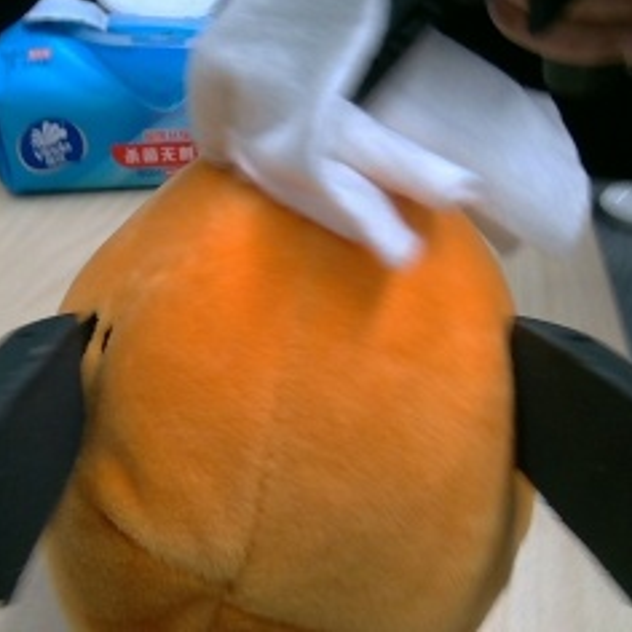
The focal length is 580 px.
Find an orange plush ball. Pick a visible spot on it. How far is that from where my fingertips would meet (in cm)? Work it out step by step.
Where the fingertips would meet: at (290, 349), depth: about 11.4 cm
Orange plush ball: at (298, 496), depth: about 7.8 cm
Forward = object depth - fingertip depth = 7.8 - 11.4 = -3.6 cm
Right of the fingertips: about -0.2 cm
Down from the fingertips: about 1.7 cm
Distance = sqrt(forward^2 + right^2 + down^2) = sqrt((-3.6)^2 + (-0.2)^2 + 1.7^2) = 4.0 cm
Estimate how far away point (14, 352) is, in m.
0.08
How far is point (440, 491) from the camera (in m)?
0.08
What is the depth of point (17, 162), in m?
0.31
